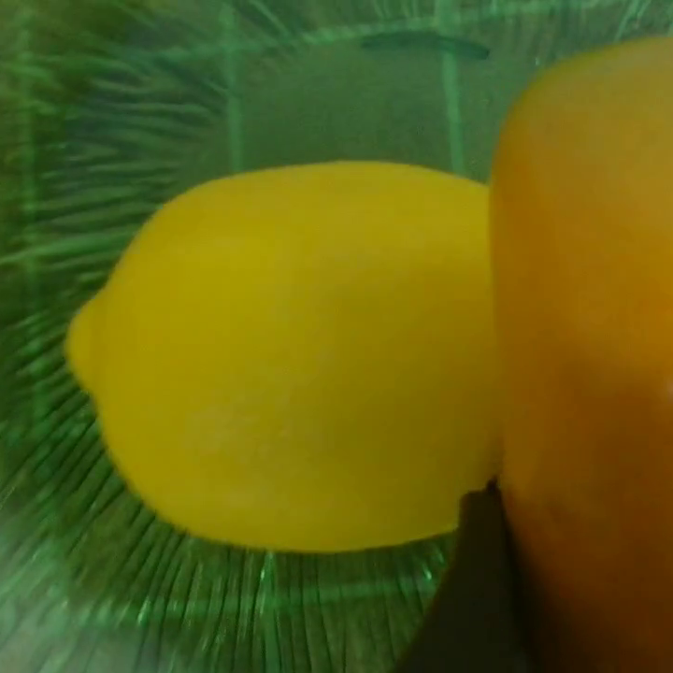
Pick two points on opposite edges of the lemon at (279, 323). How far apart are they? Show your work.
Physical size ~ 6.5 cm
Edge pixels: (272, 168), (290, 551)
Size in the image = sqrt((290 - 272)**2 + (551 - 168)**2) = 383 px
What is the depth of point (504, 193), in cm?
10.0
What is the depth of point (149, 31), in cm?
19.1
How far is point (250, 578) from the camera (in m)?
0.18
